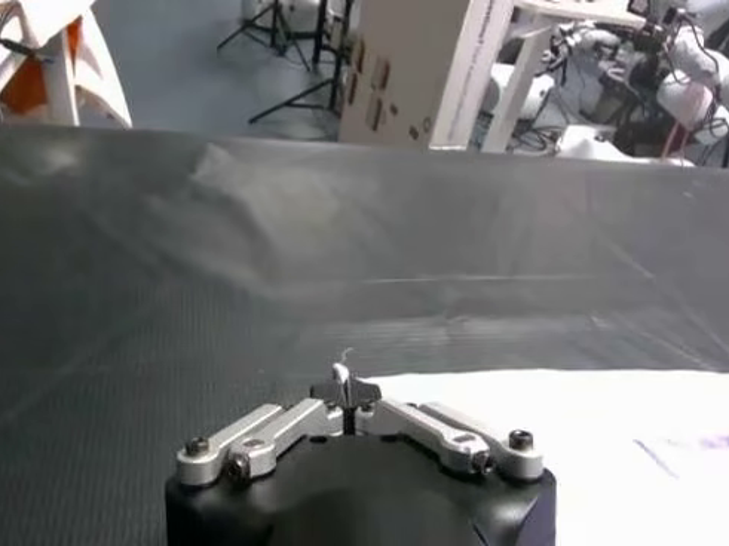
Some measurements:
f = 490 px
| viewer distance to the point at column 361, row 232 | 0.325 metres |
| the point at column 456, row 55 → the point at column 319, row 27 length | 2.083 metres |
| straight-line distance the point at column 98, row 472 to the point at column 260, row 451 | 0.070 metres |
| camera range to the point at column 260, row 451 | 0.157 metres |
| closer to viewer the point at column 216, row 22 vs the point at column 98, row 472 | the point at column 98, row 472 |
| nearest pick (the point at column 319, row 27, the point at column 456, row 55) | the point at column 456, row 55 |
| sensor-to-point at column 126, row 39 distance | 2.680 metres |
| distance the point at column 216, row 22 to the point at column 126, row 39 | 0.715 metres |
